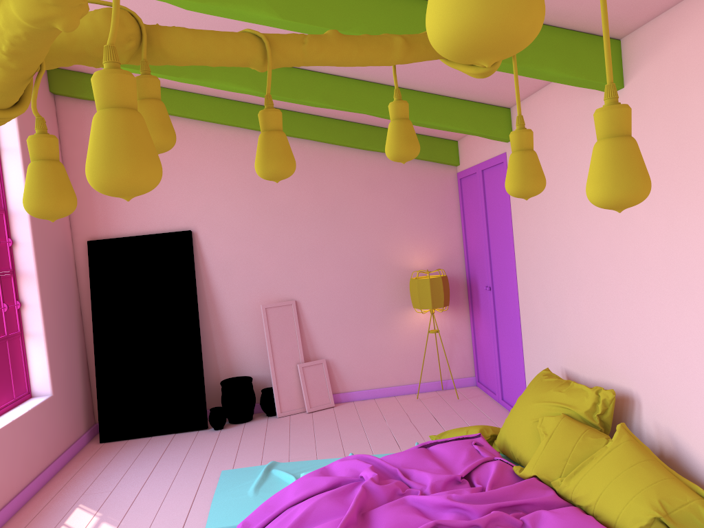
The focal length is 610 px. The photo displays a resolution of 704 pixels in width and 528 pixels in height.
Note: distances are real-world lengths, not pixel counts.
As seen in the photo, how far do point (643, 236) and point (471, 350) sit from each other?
401cm

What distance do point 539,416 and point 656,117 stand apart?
2019 millimetres

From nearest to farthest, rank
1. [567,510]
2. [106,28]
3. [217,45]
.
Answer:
[106,28] → [217,45] → [567,510]

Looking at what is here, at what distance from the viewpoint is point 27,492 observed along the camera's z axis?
202 inches

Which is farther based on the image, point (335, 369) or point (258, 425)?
point (335, 369)

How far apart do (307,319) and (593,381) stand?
11.8ft

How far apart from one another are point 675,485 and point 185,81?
4.57m

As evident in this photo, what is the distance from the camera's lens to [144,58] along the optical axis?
1.37m

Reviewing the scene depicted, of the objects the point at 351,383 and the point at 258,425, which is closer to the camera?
the point at 258,425

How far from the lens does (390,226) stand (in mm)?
7216

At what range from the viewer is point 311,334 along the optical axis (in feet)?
23.6

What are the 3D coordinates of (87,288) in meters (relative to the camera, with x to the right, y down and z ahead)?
(-3.00, 0.20, 6.91)

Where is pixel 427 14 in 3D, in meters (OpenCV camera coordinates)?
(0.07, -0.22, 0.53)

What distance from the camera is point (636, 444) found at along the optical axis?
11.1 ft

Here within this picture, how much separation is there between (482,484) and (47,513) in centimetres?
345

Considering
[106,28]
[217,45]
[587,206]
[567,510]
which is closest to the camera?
[106,28]

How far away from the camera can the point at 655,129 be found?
10.9ft

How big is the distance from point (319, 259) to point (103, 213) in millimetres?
2496

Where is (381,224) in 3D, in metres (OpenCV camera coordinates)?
(0.35, -0.55, 7.20)

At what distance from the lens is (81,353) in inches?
267

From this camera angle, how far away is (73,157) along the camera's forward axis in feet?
22.4

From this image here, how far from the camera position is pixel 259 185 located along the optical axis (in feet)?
23.1

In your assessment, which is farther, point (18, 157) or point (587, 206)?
point (18, 157)
